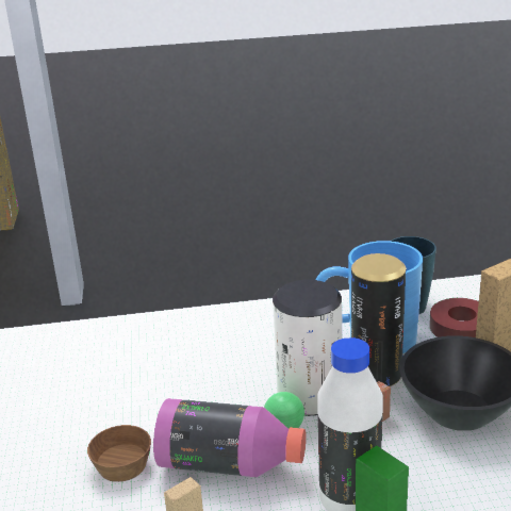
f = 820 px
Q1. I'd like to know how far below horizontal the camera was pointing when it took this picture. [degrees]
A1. 28 deg

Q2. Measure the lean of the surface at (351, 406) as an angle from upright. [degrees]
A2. 24 deg

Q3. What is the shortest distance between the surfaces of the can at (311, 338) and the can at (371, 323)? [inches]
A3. 0.8 inches

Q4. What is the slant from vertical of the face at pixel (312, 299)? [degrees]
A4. 90 deg

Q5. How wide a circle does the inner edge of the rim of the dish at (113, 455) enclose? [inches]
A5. 2.2 inches

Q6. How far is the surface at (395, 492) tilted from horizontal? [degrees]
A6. 90 deg

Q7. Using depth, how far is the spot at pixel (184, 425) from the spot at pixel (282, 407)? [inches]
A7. 3.9 inches

